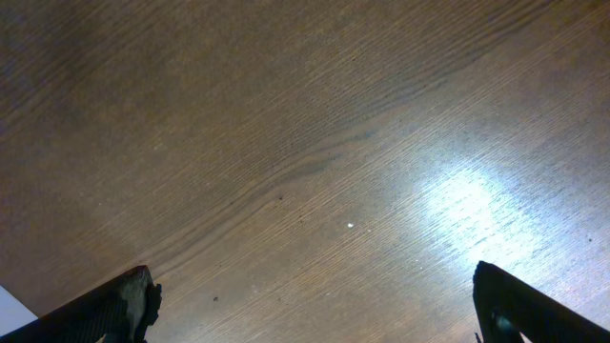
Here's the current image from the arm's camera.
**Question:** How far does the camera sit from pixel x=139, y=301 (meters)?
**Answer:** roughly 0.085 meters

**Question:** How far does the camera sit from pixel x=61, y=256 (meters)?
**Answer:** roughly 0.273 meters

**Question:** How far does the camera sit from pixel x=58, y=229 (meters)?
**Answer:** roughly 0.267 meters

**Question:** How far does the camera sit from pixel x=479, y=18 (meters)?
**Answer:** roughly 0.254 meters

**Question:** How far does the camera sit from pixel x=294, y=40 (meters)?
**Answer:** roughly 0.249 meters

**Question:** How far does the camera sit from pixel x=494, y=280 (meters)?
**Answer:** roughly 0.083 meters

